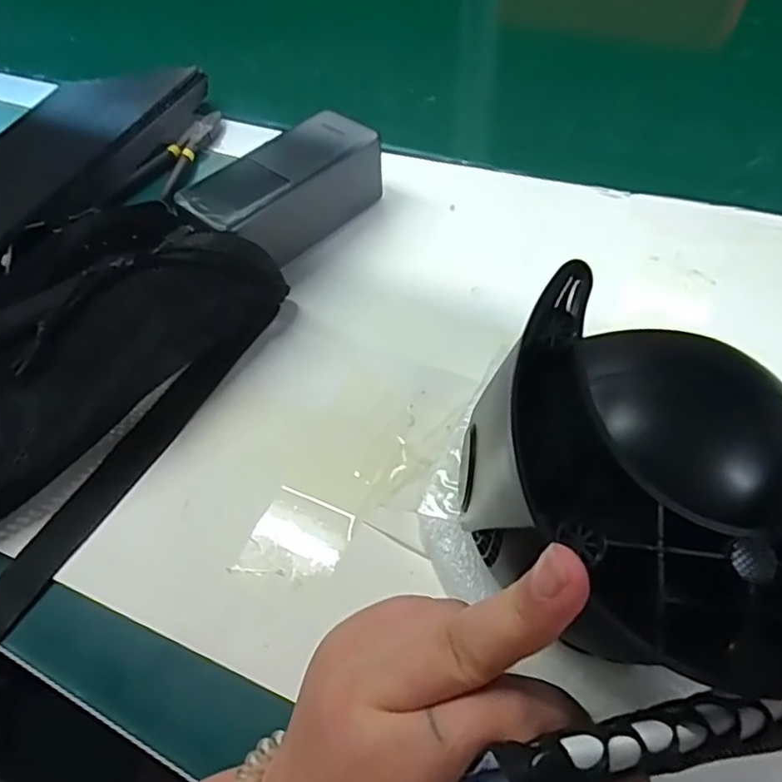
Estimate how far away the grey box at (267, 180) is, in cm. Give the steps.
Edge pixels: (208, 225), (374, 130)
True span ≈ 12.1 cm
Apparent span = √((374 − 208)² + (225 − 130)²) = 191 px
Focal length ≈ 620 px
Distance from the camera = focal length × true span ÷ apparent span = 620 × 12.1 ÷ 191 = 39.3 cm
